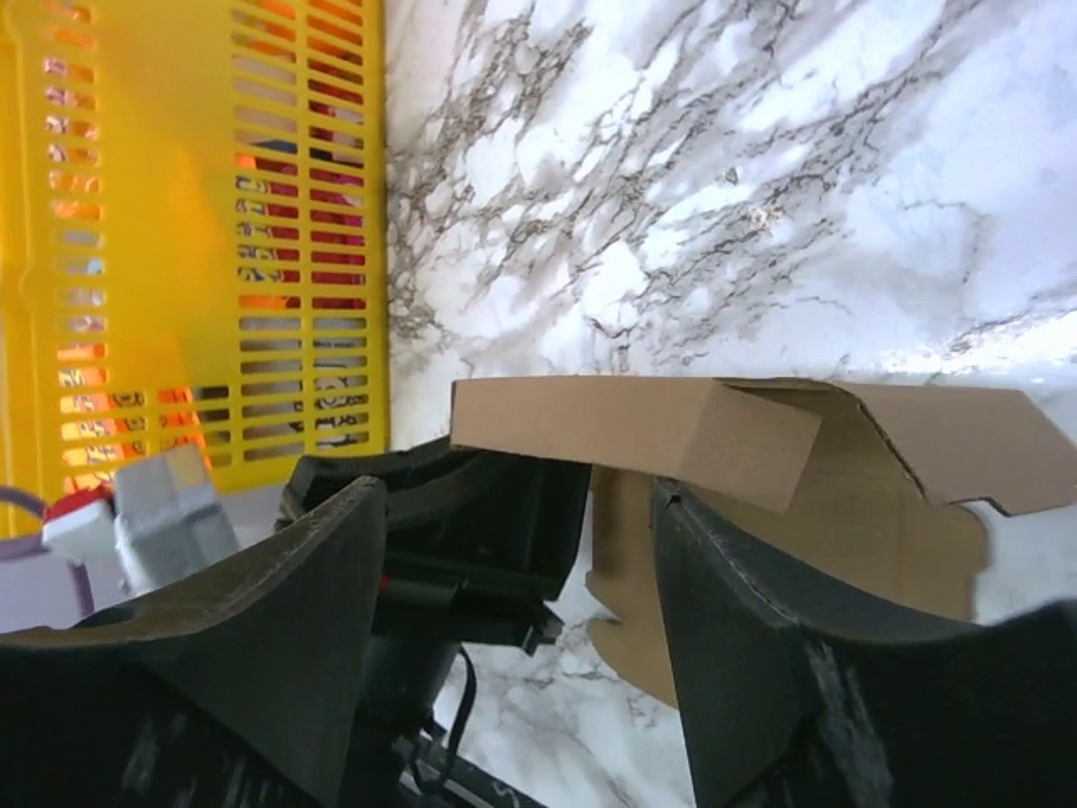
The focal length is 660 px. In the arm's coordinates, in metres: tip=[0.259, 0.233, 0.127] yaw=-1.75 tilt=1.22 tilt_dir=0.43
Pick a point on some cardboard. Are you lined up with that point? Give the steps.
Cardboard: pixel (850, 475)
Where the gripper would land, going straight down: (824, 466)
Offset right in the picture ≈ 0.009 m
Offset up in the picture ≈ -0.003 m
Picture right, in the arm's axes = (cos(yaw), sin(yaw)) = (cos(-1.75), sin(-1.75)) = (-0.178, -0.984)
Picture up, in the arm's axes = (-sin(yaw), cos(yaw)) = (0.984, -0.178)
Move = offset right × picture right + offset up × picture up = 0.009 × (-0.178, -0.984) + (-0.003) × (0.984, -0.178) = (-0.005, -0.008) m
Target = tip + move = (0.259, 0.233) + (-0.005, -0.008) = (0.254, 0.225) m
Length of the move = √((-0.005)² + (-0.008)²) = 0.009 m
Lined up (within 0.02 m)? 0.009 < 0.02, so yes
